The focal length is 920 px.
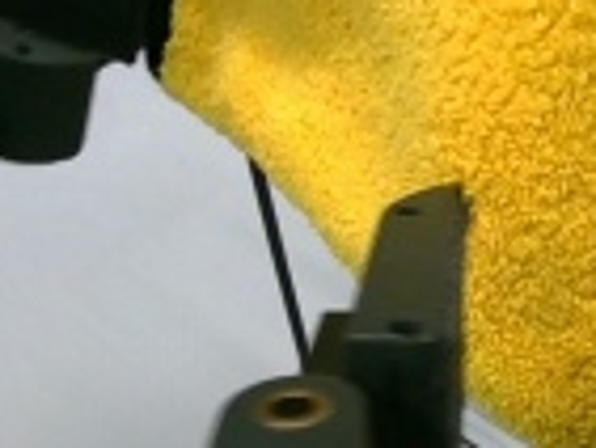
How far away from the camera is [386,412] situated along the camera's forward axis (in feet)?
0.237

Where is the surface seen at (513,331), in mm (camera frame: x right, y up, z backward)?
(33, -17, -139)

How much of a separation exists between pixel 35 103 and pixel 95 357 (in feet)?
0.998

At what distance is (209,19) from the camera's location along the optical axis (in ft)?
0.619

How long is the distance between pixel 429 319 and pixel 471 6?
76 millimetres

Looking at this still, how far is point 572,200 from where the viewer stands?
0.129 m

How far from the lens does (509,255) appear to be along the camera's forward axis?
13.7 cm

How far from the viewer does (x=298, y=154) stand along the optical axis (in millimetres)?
174

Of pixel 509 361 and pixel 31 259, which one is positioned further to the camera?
pixel 31 259

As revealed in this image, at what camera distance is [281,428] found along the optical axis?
0.065 meters

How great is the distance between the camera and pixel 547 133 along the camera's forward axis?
0.130 meters

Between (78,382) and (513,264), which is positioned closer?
(513,264)

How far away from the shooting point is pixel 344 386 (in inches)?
2.73

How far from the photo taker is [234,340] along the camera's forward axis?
0.453m

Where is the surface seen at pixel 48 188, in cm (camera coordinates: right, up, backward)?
(-14.3, 2.2, -58.9)

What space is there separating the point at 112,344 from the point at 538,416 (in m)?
0.354

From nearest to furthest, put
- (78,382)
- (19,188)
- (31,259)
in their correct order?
1. (78,382)
2. (31,259)
3. (19,188)

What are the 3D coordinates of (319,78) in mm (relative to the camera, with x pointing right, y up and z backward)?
(4, 26, -168)

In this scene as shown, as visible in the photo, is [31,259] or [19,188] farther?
[19,188]

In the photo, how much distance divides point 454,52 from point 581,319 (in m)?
0.045

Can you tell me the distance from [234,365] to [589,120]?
33.1 centimetres

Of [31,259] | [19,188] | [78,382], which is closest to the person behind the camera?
[78,382]

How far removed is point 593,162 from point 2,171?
536 mm
